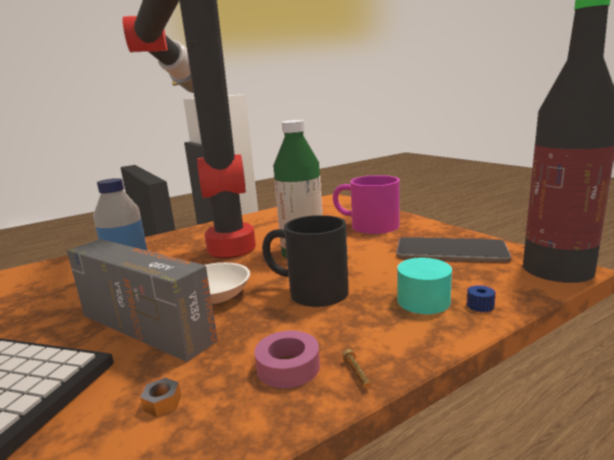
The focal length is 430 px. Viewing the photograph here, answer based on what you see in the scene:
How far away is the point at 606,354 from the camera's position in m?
1.720

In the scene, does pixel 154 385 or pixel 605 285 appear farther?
pixel 605 285

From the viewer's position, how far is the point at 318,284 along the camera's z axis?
0.460m

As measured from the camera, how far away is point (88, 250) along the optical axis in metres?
0.452

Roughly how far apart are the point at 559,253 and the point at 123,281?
461mm

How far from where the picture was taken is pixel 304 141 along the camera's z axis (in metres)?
0.567

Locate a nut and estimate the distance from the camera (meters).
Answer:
[164,402], 0.325 meters

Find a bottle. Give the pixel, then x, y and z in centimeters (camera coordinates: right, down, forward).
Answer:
(295, 177), at (-1.4, -6.8, 56.0)

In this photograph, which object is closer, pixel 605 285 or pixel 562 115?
pixel 562 115

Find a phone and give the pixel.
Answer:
(454, 249)

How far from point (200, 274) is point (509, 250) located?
0.418 metres

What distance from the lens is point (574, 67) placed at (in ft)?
1.421

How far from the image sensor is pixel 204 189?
0.593m

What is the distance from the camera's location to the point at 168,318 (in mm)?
383

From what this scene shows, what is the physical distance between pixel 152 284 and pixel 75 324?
15.6 cm

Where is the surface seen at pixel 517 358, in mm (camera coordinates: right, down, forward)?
(851, 522, 1730)

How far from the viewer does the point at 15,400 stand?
33.1 cm

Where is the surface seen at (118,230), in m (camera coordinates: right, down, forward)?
(-0.235, 0.001, 0.534)

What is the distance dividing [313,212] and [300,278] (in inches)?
5.55

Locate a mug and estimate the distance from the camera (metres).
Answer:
(313, 259), 0.451 metres

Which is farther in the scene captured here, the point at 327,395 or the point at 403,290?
the point at 403,290
